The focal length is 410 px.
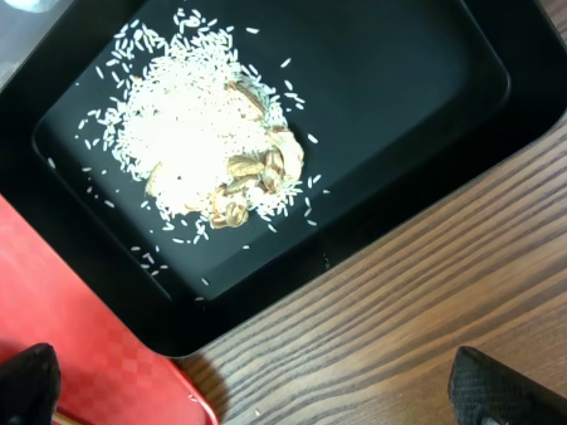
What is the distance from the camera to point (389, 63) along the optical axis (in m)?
0.22

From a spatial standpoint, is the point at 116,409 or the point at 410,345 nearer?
the point at 410,345

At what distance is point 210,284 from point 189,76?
138 mm

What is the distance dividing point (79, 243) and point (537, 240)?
28.1 centimetres

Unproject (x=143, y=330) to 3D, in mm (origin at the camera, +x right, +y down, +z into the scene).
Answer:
(-91, 76, 258)

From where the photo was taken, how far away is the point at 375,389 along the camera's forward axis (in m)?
0.30

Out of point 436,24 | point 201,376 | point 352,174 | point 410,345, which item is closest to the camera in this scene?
point 436,24

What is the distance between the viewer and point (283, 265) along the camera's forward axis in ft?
0.86

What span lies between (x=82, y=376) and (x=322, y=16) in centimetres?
32.0

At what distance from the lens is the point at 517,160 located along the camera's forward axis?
0.23m

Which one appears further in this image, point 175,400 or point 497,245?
point 175,400

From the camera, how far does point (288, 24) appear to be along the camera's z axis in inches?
8.65

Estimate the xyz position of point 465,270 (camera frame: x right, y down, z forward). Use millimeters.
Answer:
(112, 36, 260)

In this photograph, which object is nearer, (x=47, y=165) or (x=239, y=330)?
(x=47, y=165)

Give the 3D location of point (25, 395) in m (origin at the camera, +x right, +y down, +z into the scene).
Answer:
(-0.052, 0.037, 0.078)

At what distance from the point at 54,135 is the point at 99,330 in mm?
150

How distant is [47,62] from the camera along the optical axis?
0.694ft

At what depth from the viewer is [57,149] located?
0.843 ft

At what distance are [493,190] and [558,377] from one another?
0.461 feet

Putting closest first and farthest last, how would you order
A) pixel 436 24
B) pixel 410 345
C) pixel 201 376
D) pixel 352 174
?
pixel 436 24 → pixel 352 174 → pixel 410 345 → pixel 201 376

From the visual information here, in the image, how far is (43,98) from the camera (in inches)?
9.26

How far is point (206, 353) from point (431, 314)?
0.16 m

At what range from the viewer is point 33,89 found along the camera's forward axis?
22.3cm
